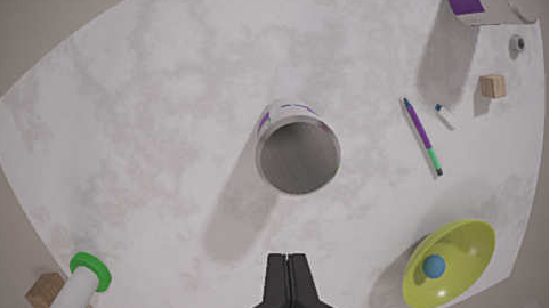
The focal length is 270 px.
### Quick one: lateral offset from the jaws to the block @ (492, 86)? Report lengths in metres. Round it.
Around 0.30 m to the right.

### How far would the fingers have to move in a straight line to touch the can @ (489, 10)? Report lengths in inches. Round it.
I estimate 13 in.

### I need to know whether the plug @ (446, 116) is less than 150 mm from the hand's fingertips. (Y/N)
N

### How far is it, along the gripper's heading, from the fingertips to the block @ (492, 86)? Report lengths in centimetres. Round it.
20 cm forward.

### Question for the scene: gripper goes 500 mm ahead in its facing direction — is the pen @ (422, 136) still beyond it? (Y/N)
N

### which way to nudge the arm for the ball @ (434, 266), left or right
Right!

